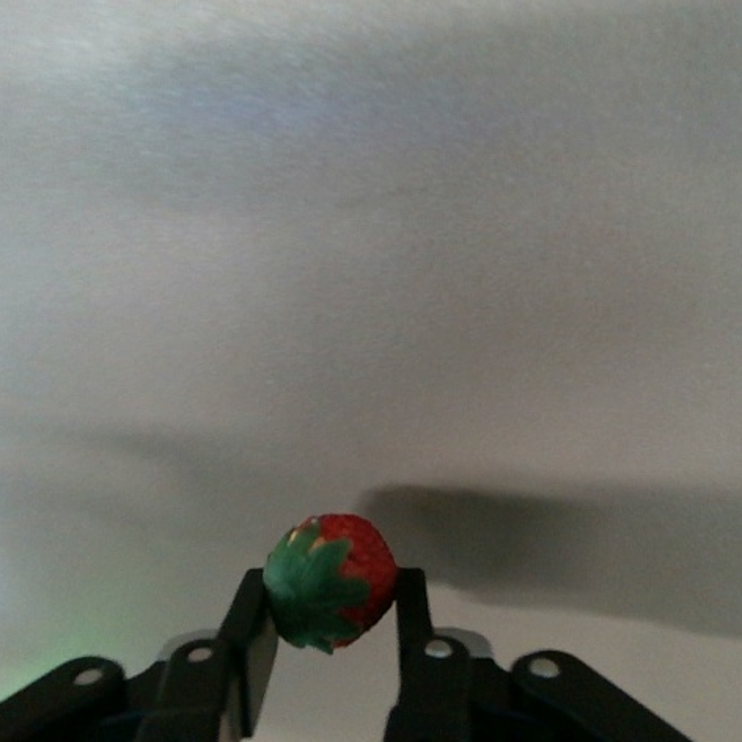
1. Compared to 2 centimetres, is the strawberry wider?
yep
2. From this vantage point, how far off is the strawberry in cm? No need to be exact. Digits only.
14
